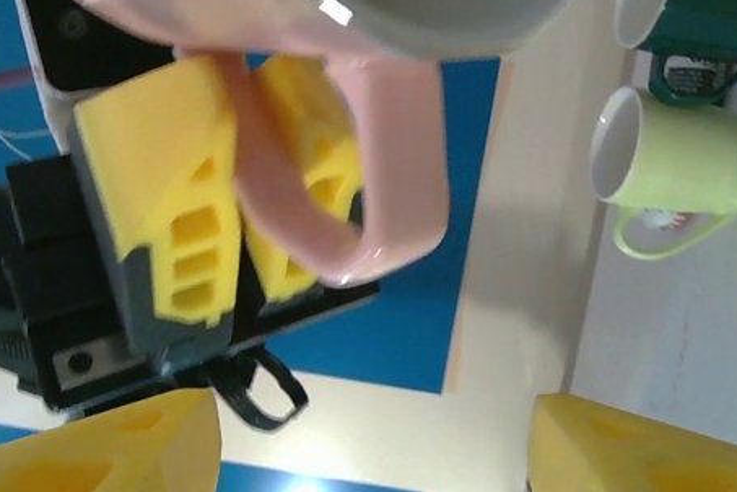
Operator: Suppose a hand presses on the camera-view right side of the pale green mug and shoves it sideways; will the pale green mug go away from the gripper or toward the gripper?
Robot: Toward the gripper.
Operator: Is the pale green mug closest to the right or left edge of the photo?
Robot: Right.
